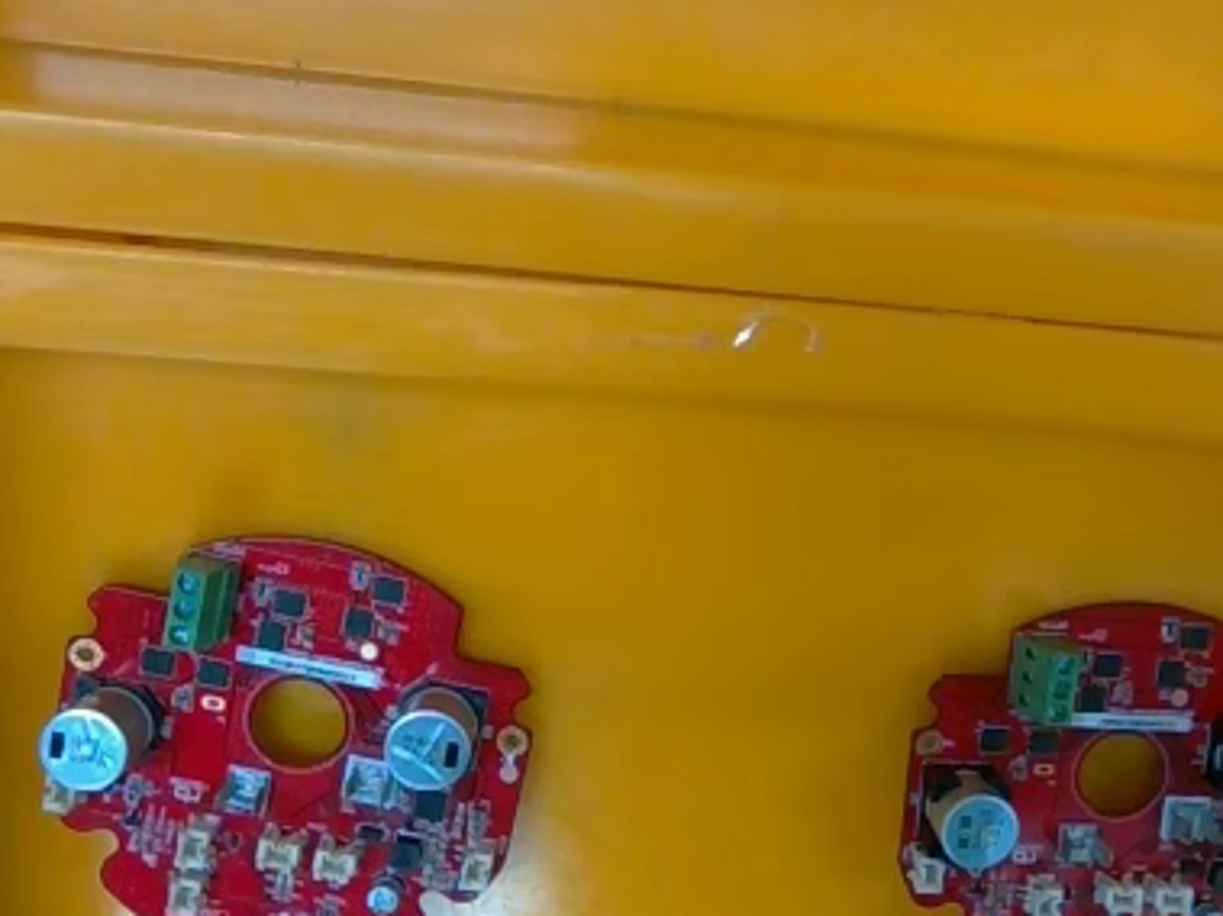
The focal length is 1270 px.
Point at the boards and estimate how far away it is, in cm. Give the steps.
Location: (324, 843)
Edges: (62, 684), (515, 823)
Apparent size = sqrt((515 - 62)**2 + (823 - 684)**2) = 474 px
Actual size ~ 9.3 cm
Distance from the camera = focal length * actual size / apparent size = 1270 * 9.3 / 474 = 24.9 cm
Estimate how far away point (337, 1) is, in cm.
21.4
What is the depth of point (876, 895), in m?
0.285
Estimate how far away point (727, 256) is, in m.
0.170
